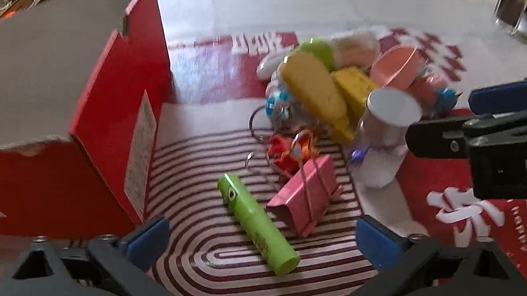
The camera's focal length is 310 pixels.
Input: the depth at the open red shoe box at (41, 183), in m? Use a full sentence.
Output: The depth of the open red shoe box at (41, 183) is 0.127 meters.
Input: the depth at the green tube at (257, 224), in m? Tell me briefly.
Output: The depth of the green tube at (257, 224) is 0.177 meters.
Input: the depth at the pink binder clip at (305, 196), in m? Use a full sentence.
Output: The depth of the pink binder clip at (305, 196) is 0.190 meters.
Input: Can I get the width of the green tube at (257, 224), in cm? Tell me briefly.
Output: The width of the green tube at (257, 224) is 1.7 centimeters.
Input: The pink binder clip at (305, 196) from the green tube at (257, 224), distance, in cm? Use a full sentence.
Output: The real-world distance between the pink binder clip at (305, 196) and the green tube at (257, 224) is approximately 3.5 centimeters.
